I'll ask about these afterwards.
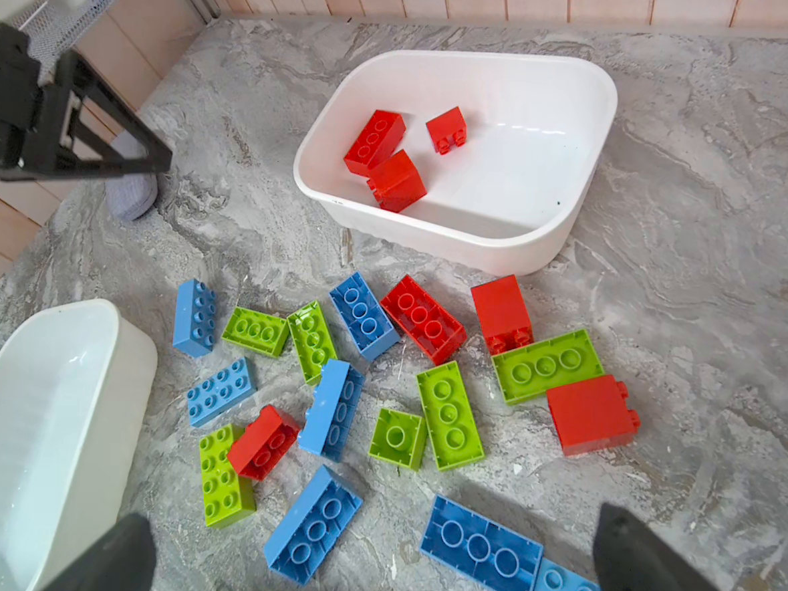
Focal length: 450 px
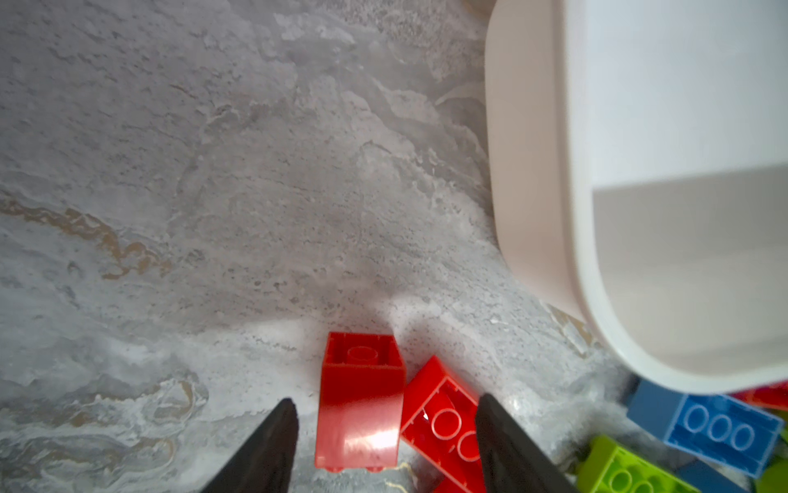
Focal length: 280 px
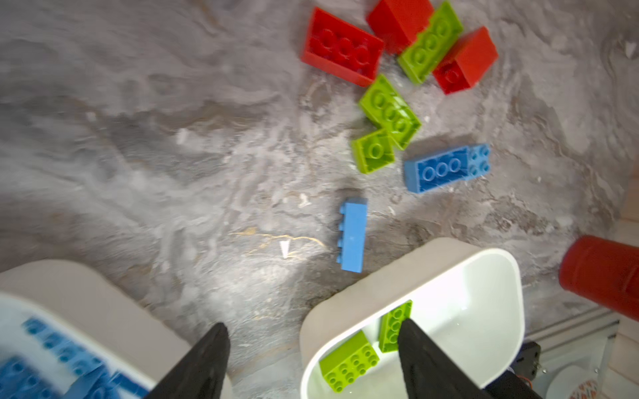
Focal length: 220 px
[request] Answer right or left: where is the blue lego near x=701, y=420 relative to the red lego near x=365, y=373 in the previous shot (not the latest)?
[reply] Right.
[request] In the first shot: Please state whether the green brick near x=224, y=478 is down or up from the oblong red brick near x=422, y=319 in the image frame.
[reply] Down.
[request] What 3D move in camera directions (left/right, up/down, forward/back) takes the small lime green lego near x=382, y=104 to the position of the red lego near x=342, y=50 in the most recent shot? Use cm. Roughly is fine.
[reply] 4 cm to the left, then 3 cm up, then 3 cm back.
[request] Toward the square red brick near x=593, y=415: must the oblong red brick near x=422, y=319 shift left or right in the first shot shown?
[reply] Right.
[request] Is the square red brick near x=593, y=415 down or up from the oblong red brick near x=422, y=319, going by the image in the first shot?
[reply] Down.
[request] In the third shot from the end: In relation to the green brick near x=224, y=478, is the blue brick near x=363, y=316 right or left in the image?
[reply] Right.
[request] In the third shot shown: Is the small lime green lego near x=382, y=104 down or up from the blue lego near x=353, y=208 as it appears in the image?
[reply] Up.
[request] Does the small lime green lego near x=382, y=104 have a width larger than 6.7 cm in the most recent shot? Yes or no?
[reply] No.
